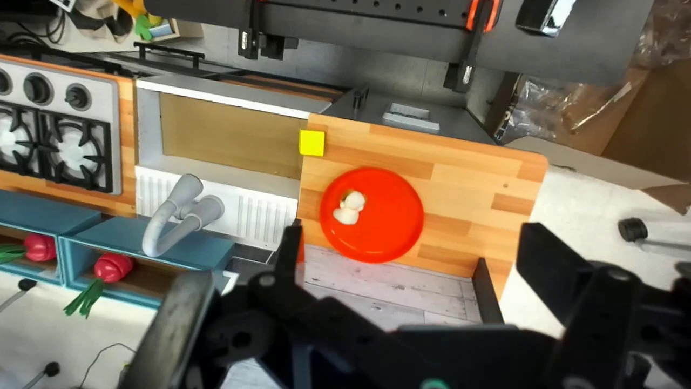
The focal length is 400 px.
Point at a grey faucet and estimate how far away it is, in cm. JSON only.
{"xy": [161, 221], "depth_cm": 59.6}
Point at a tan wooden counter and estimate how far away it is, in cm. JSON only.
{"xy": [465, 188], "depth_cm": 66.7}
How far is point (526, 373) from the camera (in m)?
0.082
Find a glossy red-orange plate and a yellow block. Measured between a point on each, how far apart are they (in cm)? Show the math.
Glossy red-orange plate: pixel (391, 216), depth ≈ 70.4 cm
Yellow block: pixel (311, 142), depth ≈ 66.4 cm
Offset in the image plane ≈ 18.8 cm
Depth offset = 70.4 − 66.4 = 4.0 cm
Straight-line distance = √(offset in the image plane² + depth offset²) = √(18.8² + 4.0²) = 19.2 cm
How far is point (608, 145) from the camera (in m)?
1.131
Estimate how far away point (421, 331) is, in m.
0.096
